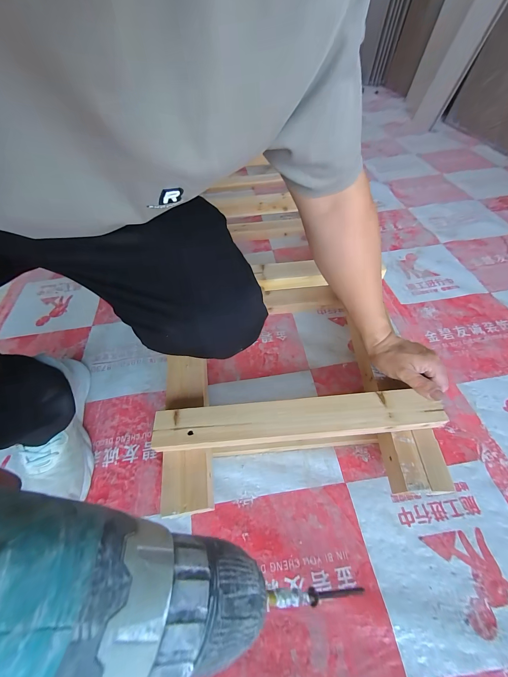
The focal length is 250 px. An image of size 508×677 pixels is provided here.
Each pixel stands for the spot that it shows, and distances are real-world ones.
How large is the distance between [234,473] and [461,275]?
73.1cm

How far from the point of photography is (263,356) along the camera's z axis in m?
0.55

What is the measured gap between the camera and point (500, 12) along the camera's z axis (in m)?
0.92

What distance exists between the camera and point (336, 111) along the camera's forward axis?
0.735 feet

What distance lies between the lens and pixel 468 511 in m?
0.38

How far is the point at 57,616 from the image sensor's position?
0.06 meters

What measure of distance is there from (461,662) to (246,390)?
43.3 cm

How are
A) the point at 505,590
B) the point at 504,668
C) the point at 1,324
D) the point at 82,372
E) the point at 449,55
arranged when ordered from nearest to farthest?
the point at 504,668
the point at 505,590
the point at 82,372
the point at 1,324
the point at 449,55

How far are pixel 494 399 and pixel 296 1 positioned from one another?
615 millimetres

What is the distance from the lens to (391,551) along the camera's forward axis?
360 millimetres

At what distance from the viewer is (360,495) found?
1.300ft

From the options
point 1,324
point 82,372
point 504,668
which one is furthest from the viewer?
point 1,324

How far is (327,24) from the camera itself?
16.1 cm

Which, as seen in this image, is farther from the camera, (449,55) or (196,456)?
(449,55)

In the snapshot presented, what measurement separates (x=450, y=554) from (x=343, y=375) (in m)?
0.29

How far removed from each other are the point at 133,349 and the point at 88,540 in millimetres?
553

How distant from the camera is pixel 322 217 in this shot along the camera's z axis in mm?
324

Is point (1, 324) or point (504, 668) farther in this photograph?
point (1, 324)

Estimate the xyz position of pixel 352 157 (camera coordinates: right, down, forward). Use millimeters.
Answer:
(104, -192, 270)

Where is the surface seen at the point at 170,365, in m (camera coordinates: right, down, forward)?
(-0.150, 0.049, 0.456)

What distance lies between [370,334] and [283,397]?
20.3 centimetres

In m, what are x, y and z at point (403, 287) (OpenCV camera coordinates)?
(0.381, -0.129, 0.648)

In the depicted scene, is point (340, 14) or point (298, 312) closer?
point (340, 14)
